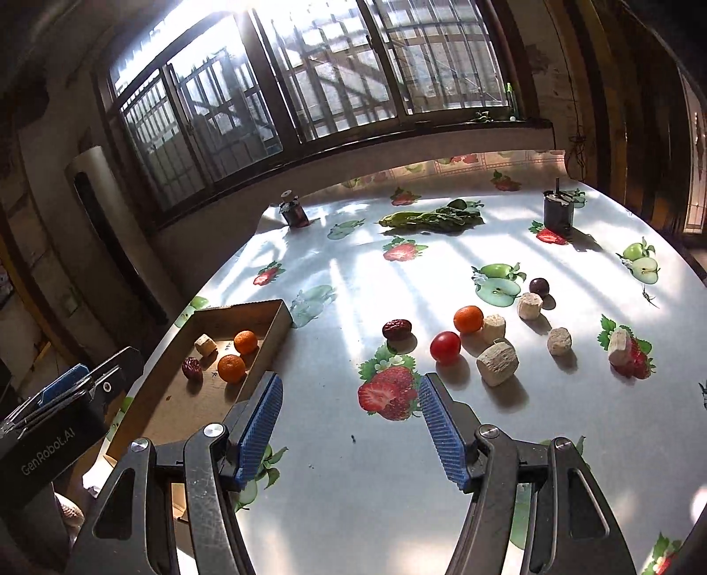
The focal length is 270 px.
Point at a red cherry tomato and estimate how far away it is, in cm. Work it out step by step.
Pixel: (445, 347)
Edge pixels: (445, 331), (445, 363)
Span in pixels = 363 - 331 = 32 px
True span ≈ 3.0 cm
Distance = focal length * true span / span in pixels = 270 * 3.0 / 32 = 25.3 cm
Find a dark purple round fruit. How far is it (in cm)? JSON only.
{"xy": [539, 286], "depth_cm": 25.7}
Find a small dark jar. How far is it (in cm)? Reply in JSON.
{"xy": [294, 212], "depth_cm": 68.6}
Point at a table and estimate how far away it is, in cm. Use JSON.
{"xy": [354, 487], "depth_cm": 18.2}
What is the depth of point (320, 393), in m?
0.267
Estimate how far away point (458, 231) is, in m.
0.433
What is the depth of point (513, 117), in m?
0.899
